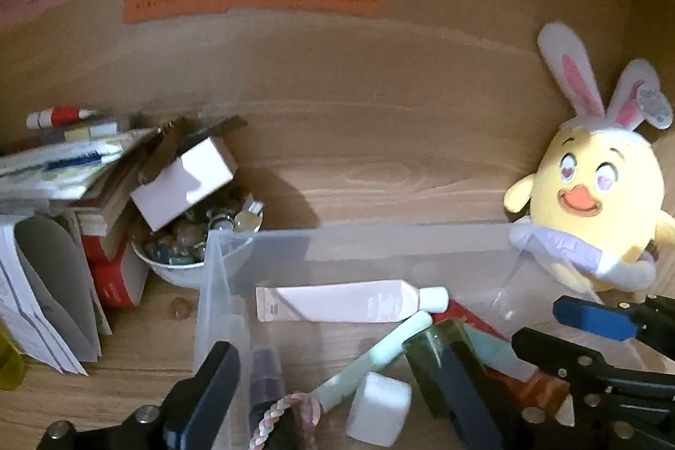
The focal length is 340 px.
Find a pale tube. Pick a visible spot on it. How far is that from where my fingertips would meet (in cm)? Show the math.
Where the fingertips would meet: at (340, 347), depth ≈ 13.1 cm
Pale tube: at (364, 302), depth ≈ 24.6 cm
Forward = object depth − fingertip depth = 24.6 − 13.1 = 11.5 cm
Right of the fingertips ≈ 1.7 cm
Down from the fingertips ≈ -0.4 cm
Straight-line distance = √(forward² + right² + down²) = √(11.5² + 1.7² + (-0.4)²) = 11.6 cm
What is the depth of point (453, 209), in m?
0.365
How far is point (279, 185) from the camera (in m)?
0.306
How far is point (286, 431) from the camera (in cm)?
15.9
